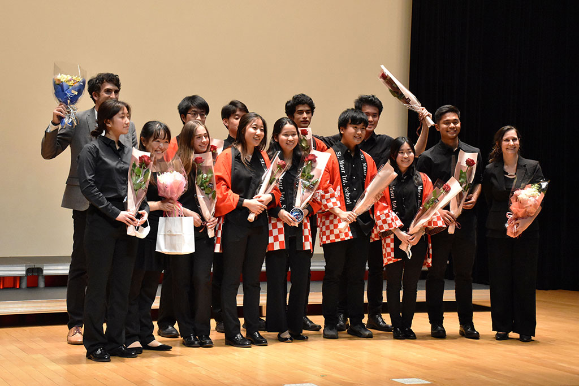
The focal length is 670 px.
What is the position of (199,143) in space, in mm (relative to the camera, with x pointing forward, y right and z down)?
(3896, -517, -287)

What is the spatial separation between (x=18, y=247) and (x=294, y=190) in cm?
323

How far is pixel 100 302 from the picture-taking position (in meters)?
3.48

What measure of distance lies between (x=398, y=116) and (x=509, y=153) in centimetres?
350

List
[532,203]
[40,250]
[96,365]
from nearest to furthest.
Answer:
[96,365], [532,203], [40,250]

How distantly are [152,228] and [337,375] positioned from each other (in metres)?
1.32

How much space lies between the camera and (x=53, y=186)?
633 centimetres

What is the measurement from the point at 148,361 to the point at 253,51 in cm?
426

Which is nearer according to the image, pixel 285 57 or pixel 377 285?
pixel 377 285

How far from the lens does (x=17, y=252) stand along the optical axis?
20.1 feet

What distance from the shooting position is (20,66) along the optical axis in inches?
240

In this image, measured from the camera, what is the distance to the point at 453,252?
14.7 ft

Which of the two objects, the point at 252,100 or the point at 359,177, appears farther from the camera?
the point at 252,100

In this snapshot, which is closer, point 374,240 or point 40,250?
point 374,240

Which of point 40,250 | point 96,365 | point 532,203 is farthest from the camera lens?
point 40,250

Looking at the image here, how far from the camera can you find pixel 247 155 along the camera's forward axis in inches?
161

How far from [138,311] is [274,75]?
3951 mm

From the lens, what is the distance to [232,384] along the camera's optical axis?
3053 mm

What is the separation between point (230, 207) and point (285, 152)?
0.55 m

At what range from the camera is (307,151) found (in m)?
4.27

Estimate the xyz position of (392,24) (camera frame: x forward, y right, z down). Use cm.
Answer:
(776, 118, -194)

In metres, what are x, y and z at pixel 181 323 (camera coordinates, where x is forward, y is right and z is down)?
(3.95, -0.63, 0.77)

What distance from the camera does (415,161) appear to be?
4613 mm
